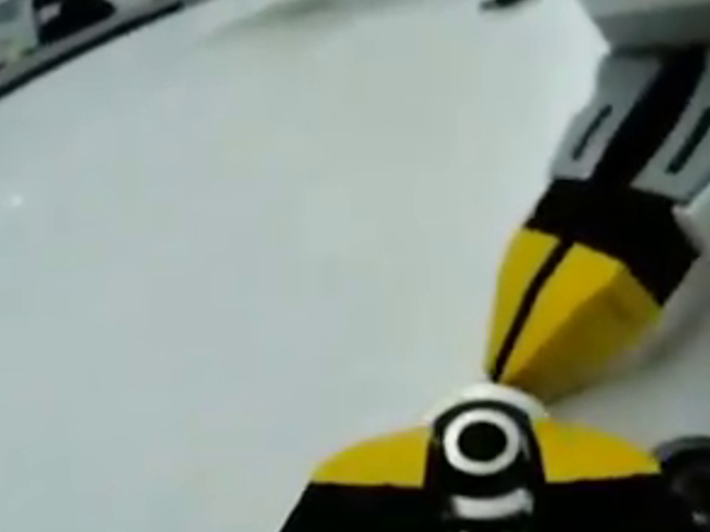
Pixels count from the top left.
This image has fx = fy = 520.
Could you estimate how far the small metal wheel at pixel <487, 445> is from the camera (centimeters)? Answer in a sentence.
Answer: The estimated depth of the small metal wheel at pixel <487, 445> from the camera is 12.8 cm.
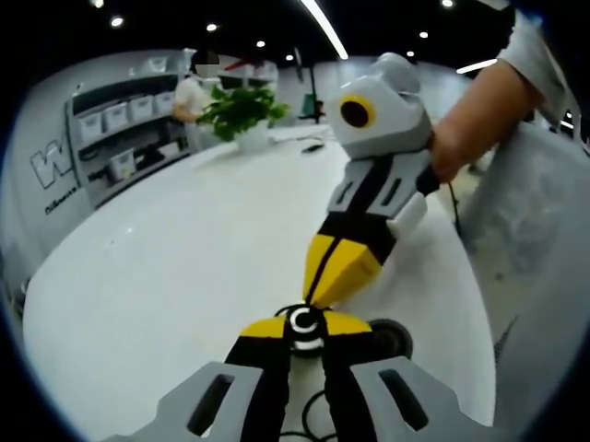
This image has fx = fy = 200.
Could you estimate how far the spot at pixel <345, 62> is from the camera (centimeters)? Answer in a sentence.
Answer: The estimated depth of the spot at pixel <345, 62> from the camera is 371.7 cm.
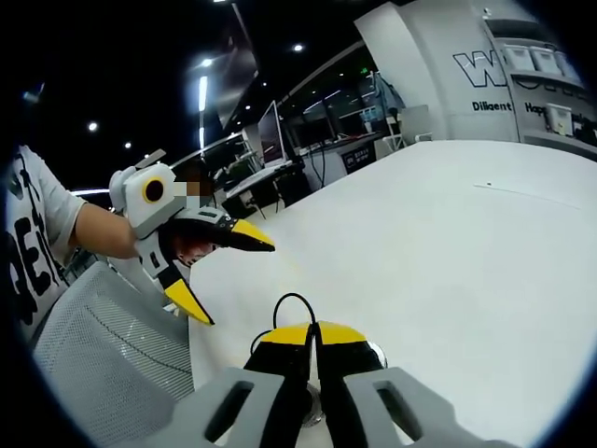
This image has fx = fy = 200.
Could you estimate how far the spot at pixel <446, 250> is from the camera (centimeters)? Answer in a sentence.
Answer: The estimated depth of the spot at pixel <446, 250> from the camera is 20.1 cm.
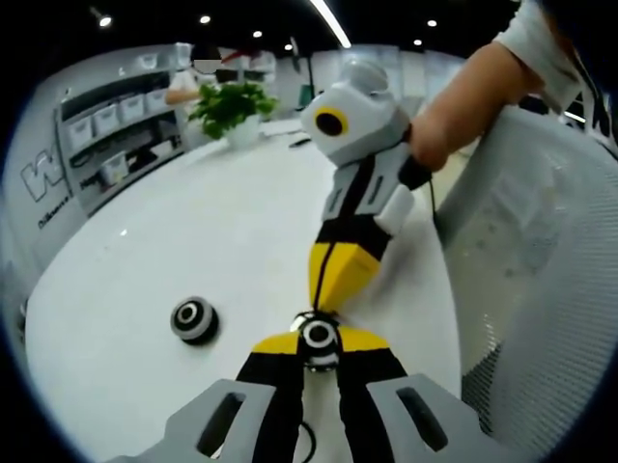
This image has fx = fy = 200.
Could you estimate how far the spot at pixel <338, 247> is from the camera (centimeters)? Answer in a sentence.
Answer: The estimated depth of the spot at pixel <338, 247> from the camera is 13.2 cm.
